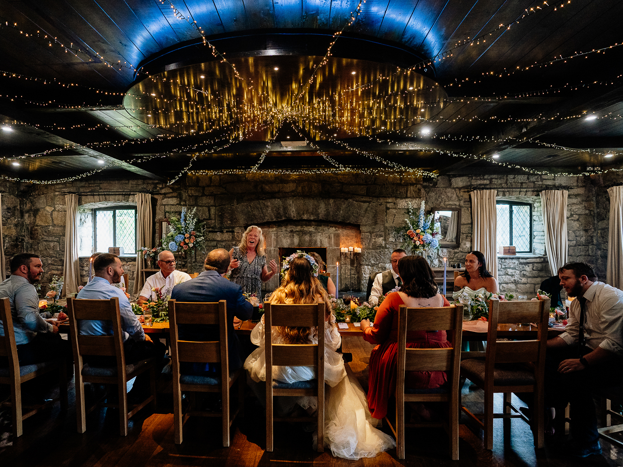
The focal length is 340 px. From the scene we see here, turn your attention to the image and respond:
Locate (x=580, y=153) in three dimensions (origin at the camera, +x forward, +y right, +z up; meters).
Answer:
(5.92, 4.47, 1.33)

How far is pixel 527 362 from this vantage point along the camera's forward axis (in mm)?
2523

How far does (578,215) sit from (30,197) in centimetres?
1166

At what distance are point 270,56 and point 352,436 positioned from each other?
8.59 feet

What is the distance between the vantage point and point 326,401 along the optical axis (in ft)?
8.20

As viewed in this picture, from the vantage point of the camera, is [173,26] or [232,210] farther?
[232,210]

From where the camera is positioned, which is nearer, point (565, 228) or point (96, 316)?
point (96, 316)

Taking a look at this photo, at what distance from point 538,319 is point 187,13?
3.05 metres

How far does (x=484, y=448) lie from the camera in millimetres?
2366

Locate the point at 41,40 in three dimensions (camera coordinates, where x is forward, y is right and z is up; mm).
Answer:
(2463, -2012, 1437)

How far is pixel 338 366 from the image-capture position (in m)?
2.48

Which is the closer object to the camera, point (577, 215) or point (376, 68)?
point (376, 68)

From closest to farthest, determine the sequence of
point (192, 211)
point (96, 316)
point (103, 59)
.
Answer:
point (96, 316), point (103, 59), point (192, 211)

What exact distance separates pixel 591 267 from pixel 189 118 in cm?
399

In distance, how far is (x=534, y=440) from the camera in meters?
2.41

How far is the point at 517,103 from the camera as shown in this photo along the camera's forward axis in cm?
387

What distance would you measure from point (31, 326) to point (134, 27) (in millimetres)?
2305

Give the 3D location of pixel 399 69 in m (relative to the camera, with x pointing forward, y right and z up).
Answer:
(2.60, 0.66, 1.23)

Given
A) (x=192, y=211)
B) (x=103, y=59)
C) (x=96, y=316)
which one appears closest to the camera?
(x=96, y=316)

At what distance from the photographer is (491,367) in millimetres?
2322

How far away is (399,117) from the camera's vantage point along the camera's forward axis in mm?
4084

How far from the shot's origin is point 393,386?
2374mm

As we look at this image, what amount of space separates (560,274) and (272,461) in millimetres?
2433
